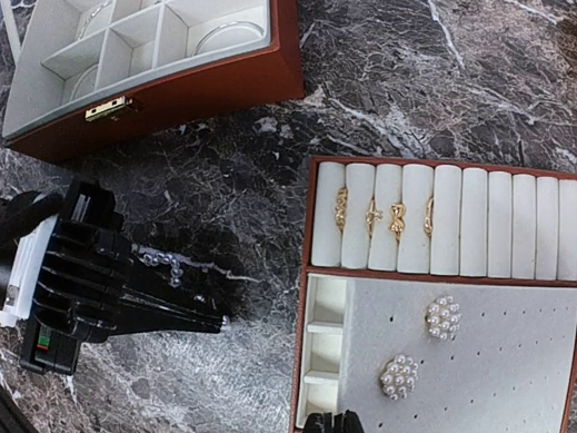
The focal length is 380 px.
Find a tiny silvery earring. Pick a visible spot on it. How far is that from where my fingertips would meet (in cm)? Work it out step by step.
Where the fingertips would meet: pixel (332, 427), depth ≈ 9.4 cm
Tiny silvery earring: pixel (444, 316), depth ≈ 11.5 cm
Forward = object depth - fingertip depth = 11.5 - 9.4 = 2.1 cm
Right of the fingertips ≈ 3.5 cm
Down from the fingertips ≈ -2.6 cm
Straight-line distance = sqrt(forward^2 + right^2 + down^2) = sqrt(2.1^2 + 3.5^2 + (-2.6)^2) = 4.8 cm
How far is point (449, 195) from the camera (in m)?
0.19
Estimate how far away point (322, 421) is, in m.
0.09
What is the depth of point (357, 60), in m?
0.23
